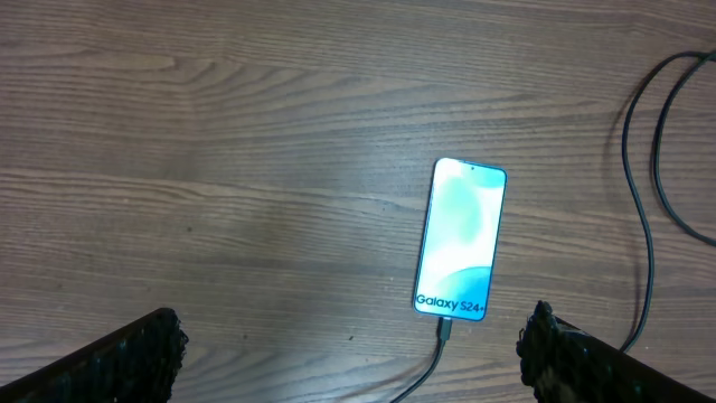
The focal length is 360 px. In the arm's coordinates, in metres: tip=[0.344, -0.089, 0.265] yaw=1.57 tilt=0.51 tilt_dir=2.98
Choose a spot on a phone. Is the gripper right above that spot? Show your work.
Phone: pixel (459, 252)
Spot straight below the gripper: (333, 249)
Gap right in the image ~ 0.127 m
Gap up in the image ~ -0.002 m
Image right, in the arm's axes = (cos(yaw), sin(yaw)) = (cos(1.57), sin(1.57)) = (0.001, 1.000)
Image up, in the arm's axes = (-sin(yaw), cos(yaw)) = (-1.000, 0.001)
Move = gap right * image right + gap up * image up = 0.127 * (0.001, 1.000) + (-0.002) * (-1.000, 0.001) = (0.002, 0.127) m
Target = tip + move = (0.344, -0.089) + (0.002, 0.127) = (0.346, 0.038) m
Length of the move = sqrt(0.002**2 + 0.127**2) = 0.127 m
Lined up (within 0.02 m)? 0.127 >= 0.02, so no
